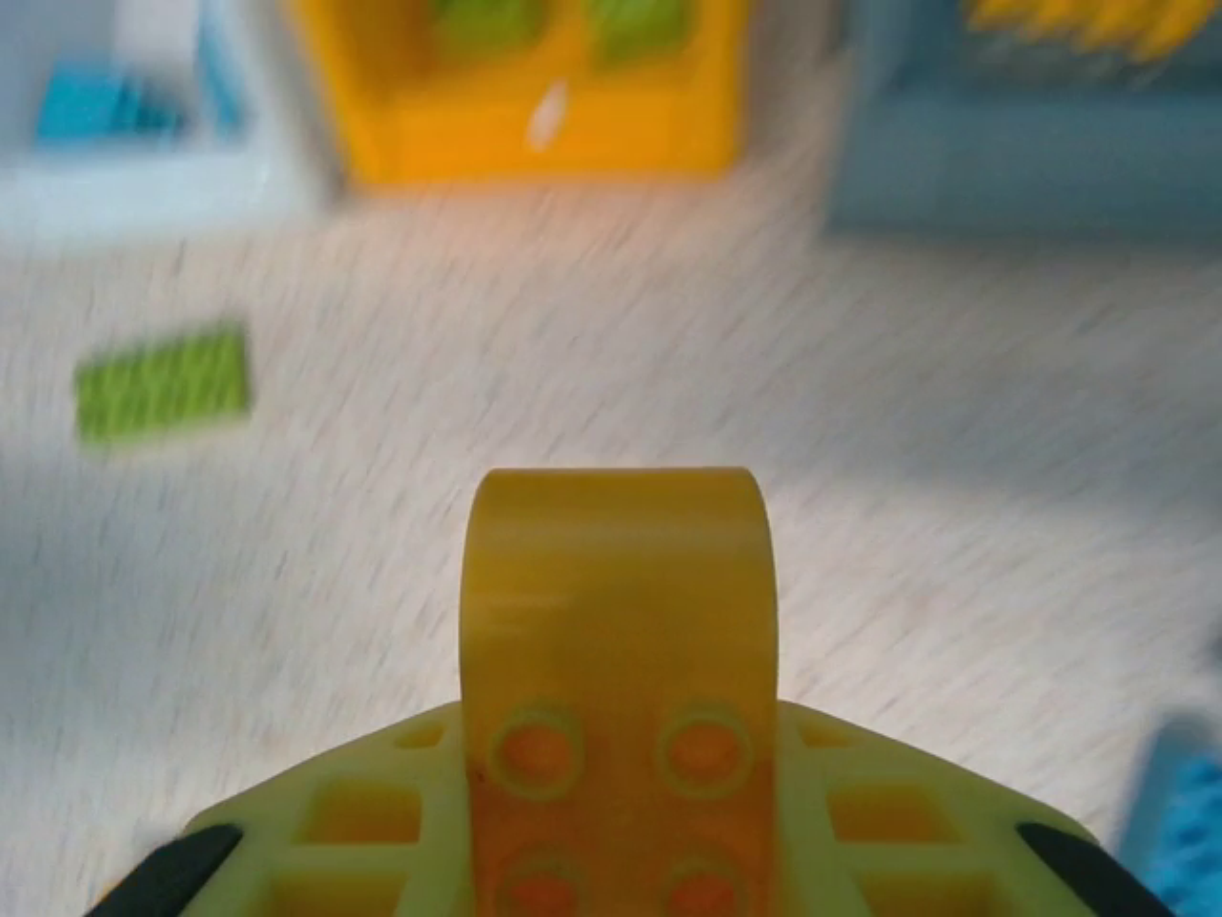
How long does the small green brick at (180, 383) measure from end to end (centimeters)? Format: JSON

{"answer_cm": 6.5}

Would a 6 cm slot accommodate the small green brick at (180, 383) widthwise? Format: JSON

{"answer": true}

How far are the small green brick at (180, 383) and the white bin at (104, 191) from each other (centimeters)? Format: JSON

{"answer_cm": 6.5}

